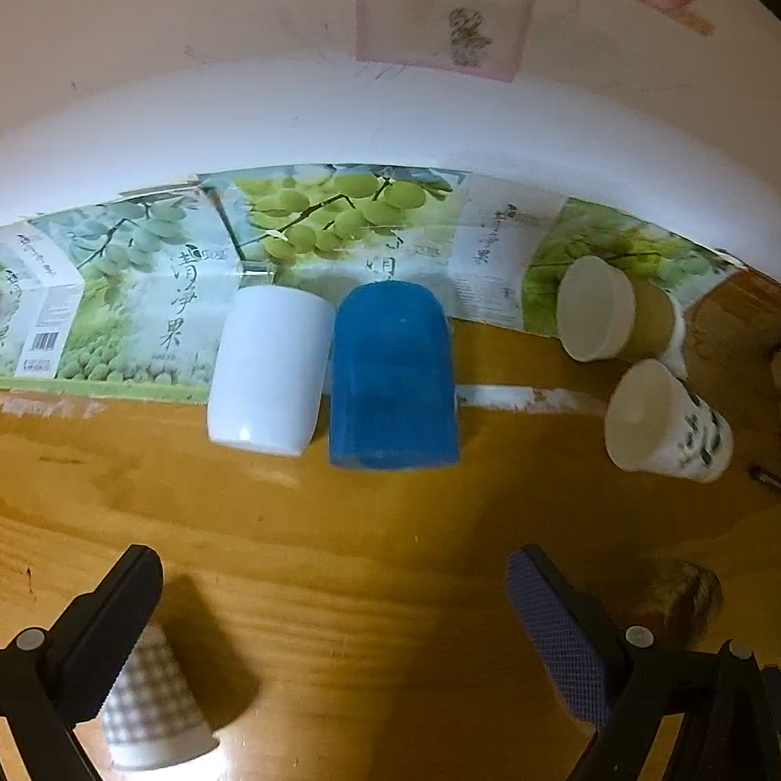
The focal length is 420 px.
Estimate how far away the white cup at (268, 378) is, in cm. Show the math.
Real span ≈ 9.1 cm
Edge pixels: (255, 450), (285, 288)
Apparent span = √((285 - 255)² + (450 - 288)²) = 165 px
Distance = focal length × real span / apparent span = 420 × 9.1 / 165 = 23.2 cm
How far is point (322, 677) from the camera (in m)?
0.223
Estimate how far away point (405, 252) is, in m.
0.264
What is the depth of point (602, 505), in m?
0.234
